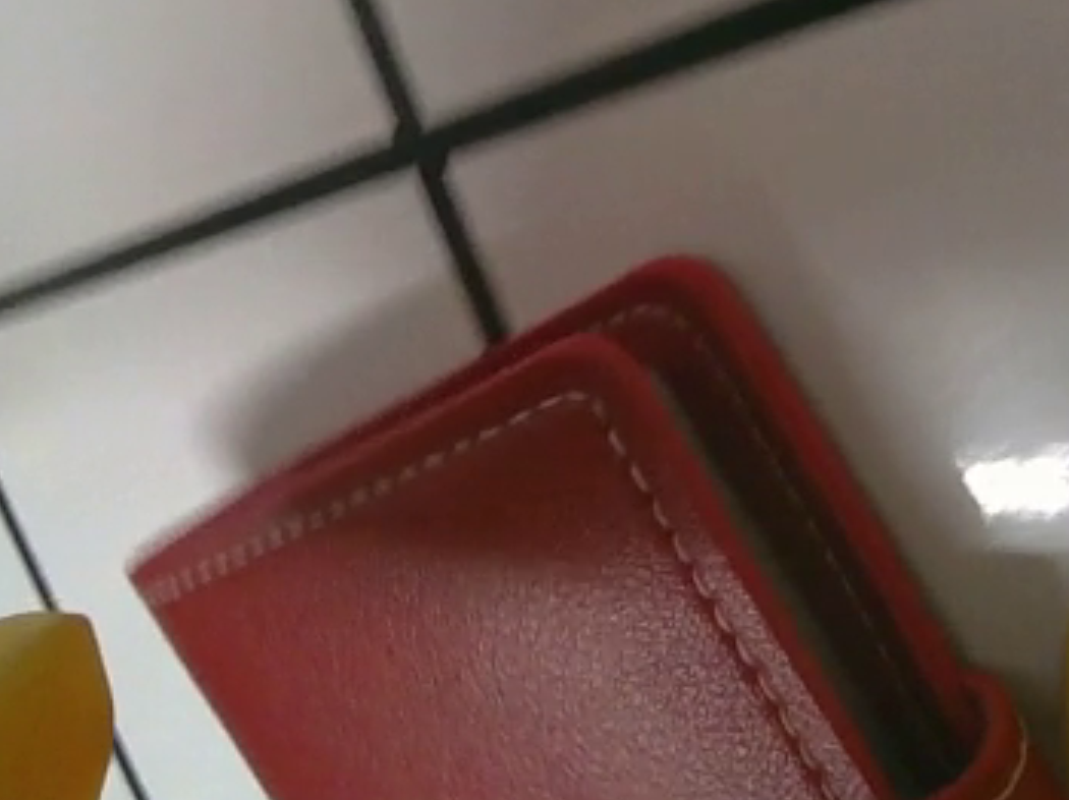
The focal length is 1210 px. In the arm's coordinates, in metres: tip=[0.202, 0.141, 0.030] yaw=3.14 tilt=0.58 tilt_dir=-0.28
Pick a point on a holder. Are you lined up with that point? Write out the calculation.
Holder: at (496, 673)
Spot straight below the gripper: (594, 652)
Gap right in the image ≈ -0.010 m
Gap up in the image ≈ -0.005 m
Image right, in the arm's axes = (cos(yaw), sin(yaw)) = (cos(3.14), sin(3.14)) = (-1.000, 0.002)
Image up, in the arm's axes = (-sin(yaw), cos(yaw)) = (-0.002, -1.000)
Move = gap right * image right + gap up * image up = -0.010 * (-1.000, 0.002) + (-0.005) * (-0.002, -1.000) = (0.010, 0.005) m
Target = tip + move = (0.202, 0.141) + (0.010, 0.005) = (0.212, 0.146) m
Distance to move = sqrt(0.010^2 + 0.005^2) = 0.011 m
Lined up (within 0.02 m)? 0.011 < 0.02, so yes
